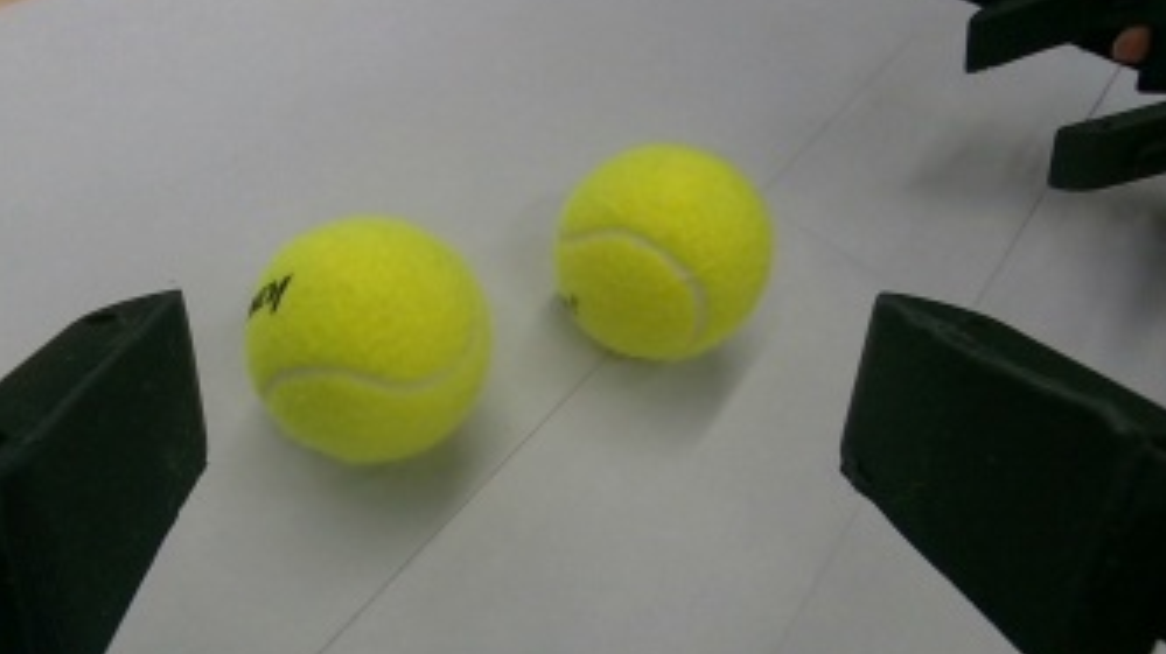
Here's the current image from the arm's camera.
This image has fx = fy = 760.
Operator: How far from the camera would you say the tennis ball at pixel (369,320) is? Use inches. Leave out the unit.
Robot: 7
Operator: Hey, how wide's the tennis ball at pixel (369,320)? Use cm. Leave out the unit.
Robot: 6
